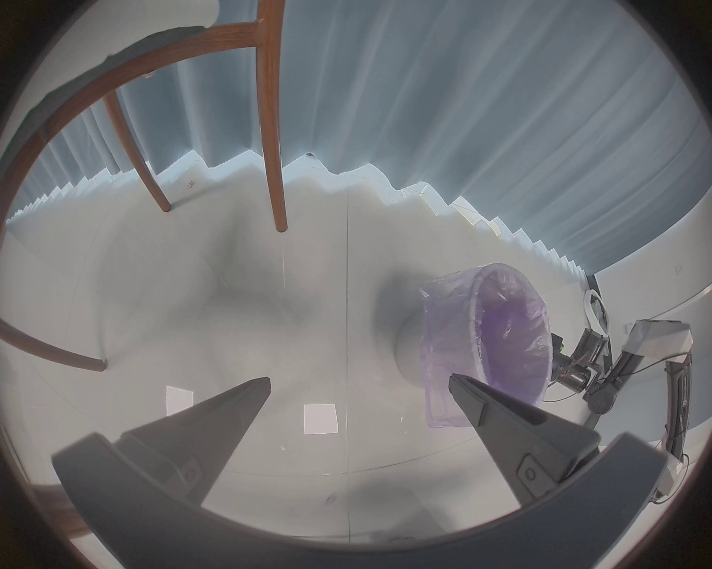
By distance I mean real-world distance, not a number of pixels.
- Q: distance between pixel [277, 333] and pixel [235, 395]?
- In the real scene, pixel [277, 333] and pixel [235, 395] are separated by 31.5 cm, point to point.
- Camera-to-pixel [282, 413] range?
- Pixel [282, 413] lies at roughly 30.9 cm from the camera.
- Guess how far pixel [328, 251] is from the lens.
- Measured from the camera, pixel [328, 251] is 45.7 cm away.
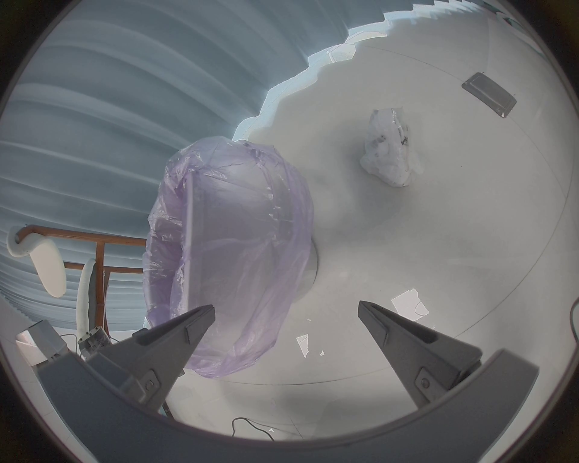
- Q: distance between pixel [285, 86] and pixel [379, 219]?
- In the real scene, pixel [285, 86] and pixel [379, 219] are separated by 57.9 cm, point to point.
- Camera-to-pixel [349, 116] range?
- Pixel [349, 116] lies at roughly 29.3 cm from the camera.
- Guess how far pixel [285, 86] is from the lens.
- Measured from the camera, pixel [285, 86] is 44.9 cm away.
